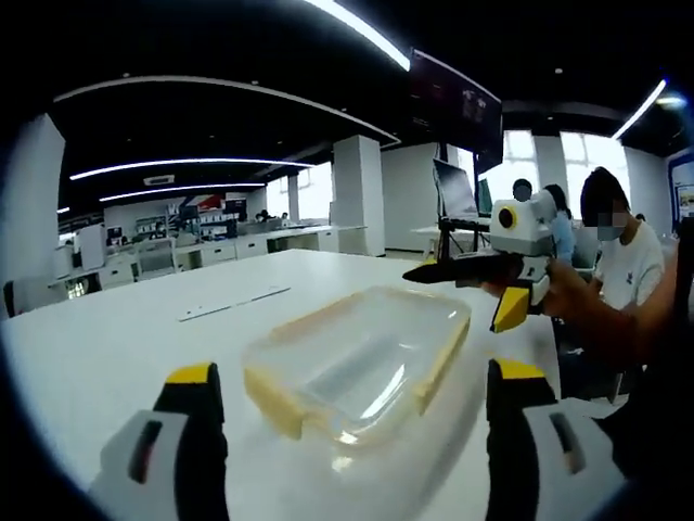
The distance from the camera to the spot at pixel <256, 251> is 2.411 m.
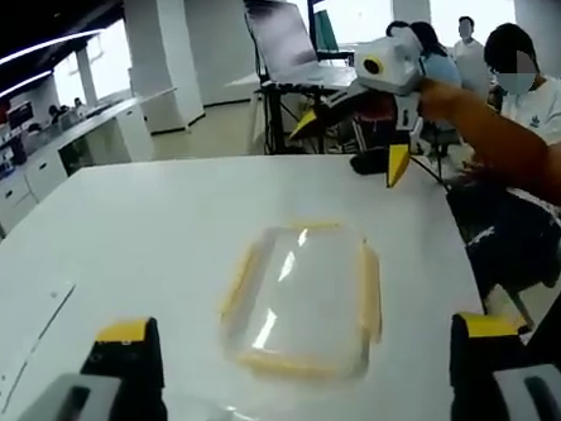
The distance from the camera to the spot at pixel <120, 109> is 2.414 m.
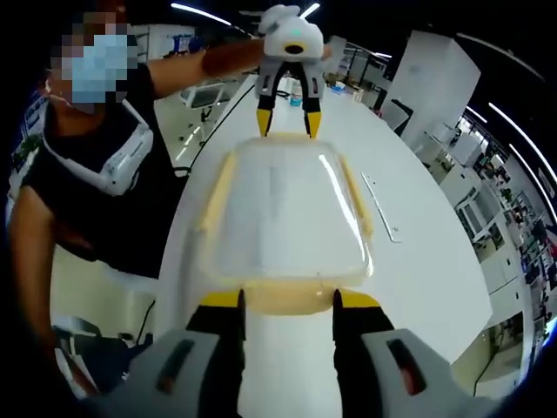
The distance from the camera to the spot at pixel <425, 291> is 0.365 m.
